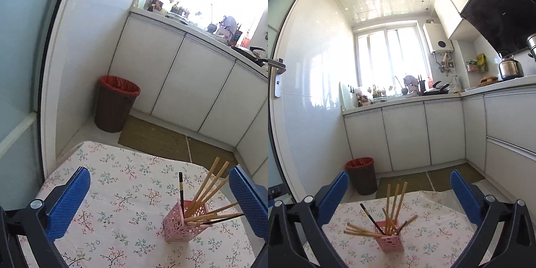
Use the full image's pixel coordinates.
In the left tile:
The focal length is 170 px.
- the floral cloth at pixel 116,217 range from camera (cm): 39.1
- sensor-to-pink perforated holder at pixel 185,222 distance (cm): 32.0
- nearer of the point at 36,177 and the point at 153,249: point at 153,249
